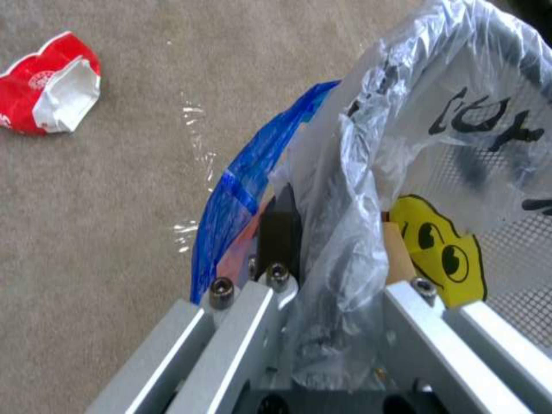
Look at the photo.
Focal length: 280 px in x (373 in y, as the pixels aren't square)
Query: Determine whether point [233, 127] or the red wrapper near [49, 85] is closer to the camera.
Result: red wrapper near [49, 85]
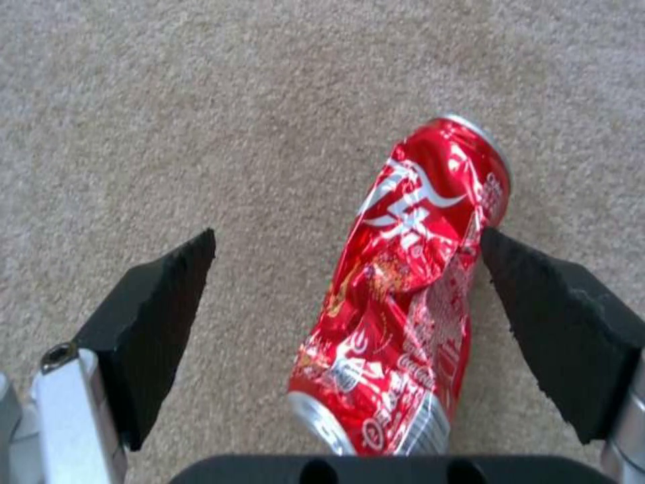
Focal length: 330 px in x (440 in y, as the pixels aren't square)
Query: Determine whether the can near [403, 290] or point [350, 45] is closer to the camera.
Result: can near [403, 290]
